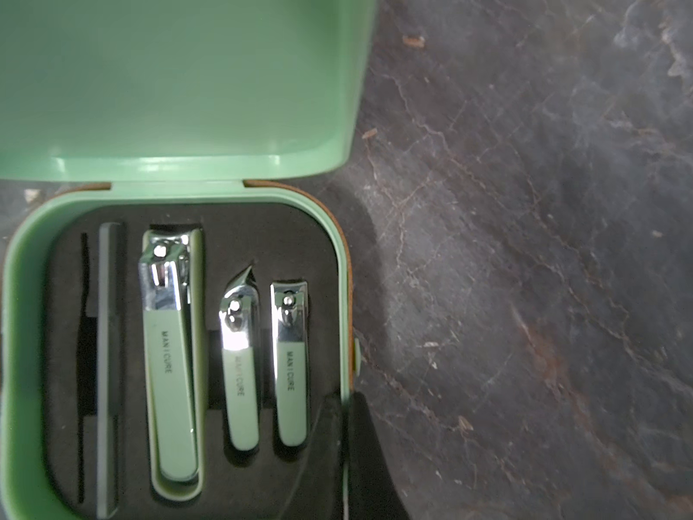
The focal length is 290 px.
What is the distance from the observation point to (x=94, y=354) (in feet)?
0.318

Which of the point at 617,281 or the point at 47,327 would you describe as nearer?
the point at 47,327

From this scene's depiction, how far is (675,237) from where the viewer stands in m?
0.120

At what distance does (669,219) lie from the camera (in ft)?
0.394

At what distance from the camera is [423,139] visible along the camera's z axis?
0.382ft

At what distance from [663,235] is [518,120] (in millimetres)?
75

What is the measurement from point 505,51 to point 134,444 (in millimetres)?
196

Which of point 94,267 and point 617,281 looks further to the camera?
point 617,281

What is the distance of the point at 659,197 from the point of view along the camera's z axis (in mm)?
120

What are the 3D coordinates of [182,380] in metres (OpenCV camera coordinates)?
(-0.054, 0.037, 0.097)

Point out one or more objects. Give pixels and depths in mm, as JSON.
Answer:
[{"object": "file", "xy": [108, 360], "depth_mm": 97}, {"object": "black insert", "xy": [225, 225], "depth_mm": 101}]

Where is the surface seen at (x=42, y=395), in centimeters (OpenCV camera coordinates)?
(-10.0, 4.1, 9.6)

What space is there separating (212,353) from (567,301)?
13.7 cm

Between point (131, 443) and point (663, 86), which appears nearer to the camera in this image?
point (131, 443)

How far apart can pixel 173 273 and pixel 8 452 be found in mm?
68

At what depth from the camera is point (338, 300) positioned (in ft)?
0.344

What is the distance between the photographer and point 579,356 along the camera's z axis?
118 millimetres

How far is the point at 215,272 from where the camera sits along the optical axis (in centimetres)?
10.1
